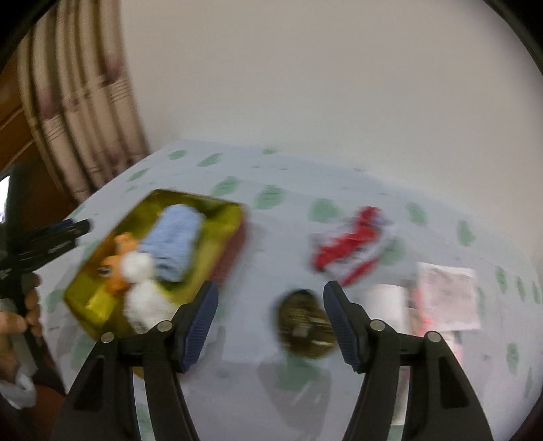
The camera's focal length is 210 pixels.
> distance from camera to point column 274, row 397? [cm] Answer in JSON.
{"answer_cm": 15.2}
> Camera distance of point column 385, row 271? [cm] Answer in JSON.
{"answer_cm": 24.8}
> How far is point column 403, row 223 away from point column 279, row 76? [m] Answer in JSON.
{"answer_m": 0.378}
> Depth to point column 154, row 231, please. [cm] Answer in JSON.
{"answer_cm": 24.7}
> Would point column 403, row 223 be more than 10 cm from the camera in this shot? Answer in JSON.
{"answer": true}
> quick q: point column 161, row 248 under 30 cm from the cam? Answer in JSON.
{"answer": true}
